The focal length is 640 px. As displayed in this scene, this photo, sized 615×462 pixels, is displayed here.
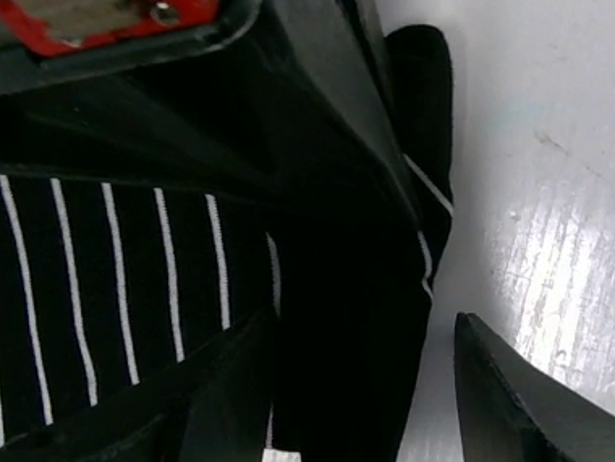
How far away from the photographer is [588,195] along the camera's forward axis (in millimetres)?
141

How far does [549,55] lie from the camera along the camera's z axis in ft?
0.454

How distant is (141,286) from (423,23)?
0.291ft

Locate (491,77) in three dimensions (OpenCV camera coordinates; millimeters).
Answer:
(42, -35, 141)

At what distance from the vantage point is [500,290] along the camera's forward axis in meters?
0.147

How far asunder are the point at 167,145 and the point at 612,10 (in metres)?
0.102

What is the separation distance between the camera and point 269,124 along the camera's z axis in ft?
0.306

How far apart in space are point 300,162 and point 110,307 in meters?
0.073

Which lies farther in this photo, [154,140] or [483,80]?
[483,80]

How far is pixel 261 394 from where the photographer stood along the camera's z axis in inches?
5.15

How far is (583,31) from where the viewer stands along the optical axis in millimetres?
136

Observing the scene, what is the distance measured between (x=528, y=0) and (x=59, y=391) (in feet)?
0.469

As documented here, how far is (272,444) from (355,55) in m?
0.105

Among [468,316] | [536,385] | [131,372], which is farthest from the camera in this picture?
[131,372]

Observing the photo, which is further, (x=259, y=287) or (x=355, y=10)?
(x=259, y=287)

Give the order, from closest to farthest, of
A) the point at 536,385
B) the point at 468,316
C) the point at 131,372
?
the point at 536,385, the point at 468,316, the point at 131,372

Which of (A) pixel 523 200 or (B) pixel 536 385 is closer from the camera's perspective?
(B) pixel 536 385

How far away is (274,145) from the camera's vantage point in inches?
3.91

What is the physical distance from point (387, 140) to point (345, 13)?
2.3 cm

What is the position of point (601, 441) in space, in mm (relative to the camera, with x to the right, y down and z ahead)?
(35, 25, 72)

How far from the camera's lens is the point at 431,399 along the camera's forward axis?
0.504 ft

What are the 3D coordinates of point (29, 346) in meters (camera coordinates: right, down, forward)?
(-0.066, 0.028, 0.160)

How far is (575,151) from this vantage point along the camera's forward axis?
0.140 metres
